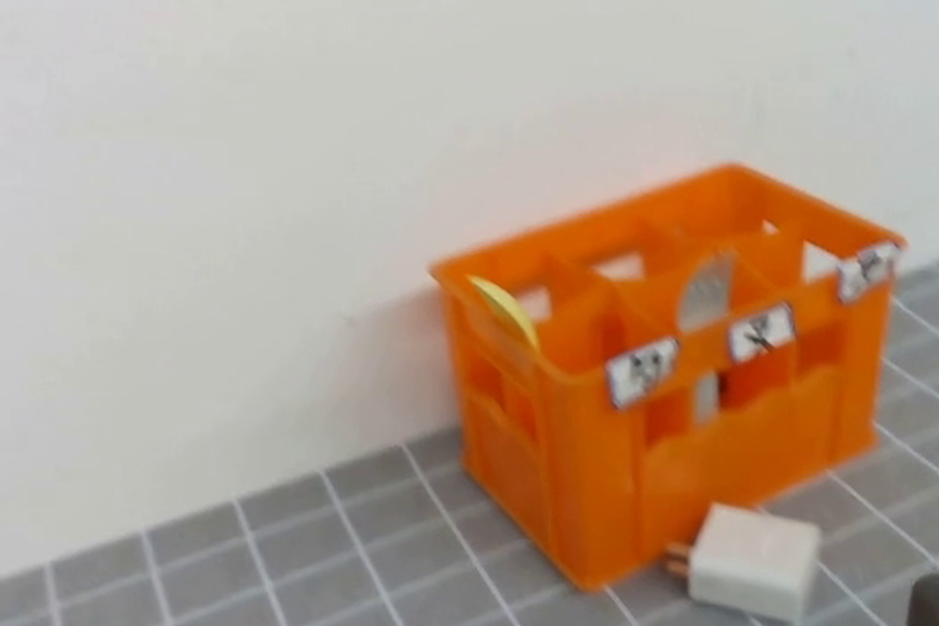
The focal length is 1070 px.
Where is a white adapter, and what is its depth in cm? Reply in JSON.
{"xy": [756, 562], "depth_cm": 50.0}
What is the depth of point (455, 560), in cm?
55.7
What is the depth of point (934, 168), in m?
0.732
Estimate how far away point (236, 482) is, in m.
0.610
